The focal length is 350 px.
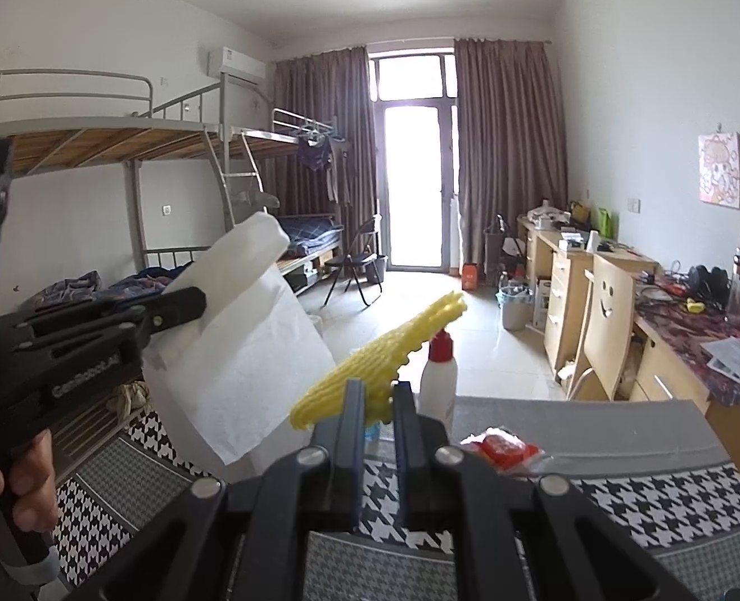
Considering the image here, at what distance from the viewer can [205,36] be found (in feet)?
7.674

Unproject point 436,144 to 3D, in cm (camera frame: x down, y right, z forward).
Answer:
(-171.6, 72.4, 346.5)

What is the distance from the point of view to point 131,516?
270 mm

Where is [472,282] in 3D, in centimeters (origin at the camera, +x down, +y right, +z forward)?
(-17.5, 99.3, 324.5)

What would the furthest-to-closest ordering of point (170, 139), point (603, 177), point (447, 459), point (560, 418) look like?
point (603, 177)
point (170, 139)
point (560, 418)
point (447, 459)

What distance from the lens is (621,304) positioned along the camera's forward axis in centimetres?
84.2

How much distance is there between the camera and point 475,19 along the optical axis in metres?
2.716

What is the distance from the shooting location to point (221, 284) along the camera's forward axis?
7.54 inches

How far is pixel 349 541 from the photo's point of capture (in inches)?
11.04

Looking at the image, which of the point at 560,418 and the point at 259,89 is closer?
the point at 560,418

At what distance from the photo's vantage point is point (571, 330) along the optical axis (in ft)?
5.278

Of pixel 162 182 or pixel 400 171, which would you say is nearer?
pixel 162 182

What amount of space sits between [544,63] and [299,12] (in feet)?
8.745

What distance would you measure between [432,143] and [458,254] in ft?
4.223

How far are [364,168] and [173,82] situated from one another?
2.199 m

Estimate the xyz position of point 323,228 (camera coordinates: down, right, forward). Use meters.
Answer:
(-0.744, -0.487, 3.504)

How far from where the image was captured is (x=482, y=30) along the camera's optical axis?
2751 millimetres

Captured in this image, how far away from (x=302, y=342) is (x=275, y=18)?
160.75 inches

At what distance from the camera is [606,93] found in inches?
67.95

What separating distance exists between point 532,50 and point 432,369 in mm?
3987

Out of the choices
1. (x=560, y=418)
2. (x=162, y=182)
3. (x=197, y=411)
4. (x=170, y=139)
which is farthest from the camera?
(x=162, y=182)

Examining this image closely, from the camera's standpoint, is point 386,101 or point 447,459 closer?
point 447,459

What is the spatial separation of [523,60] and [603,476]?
394.4 cm
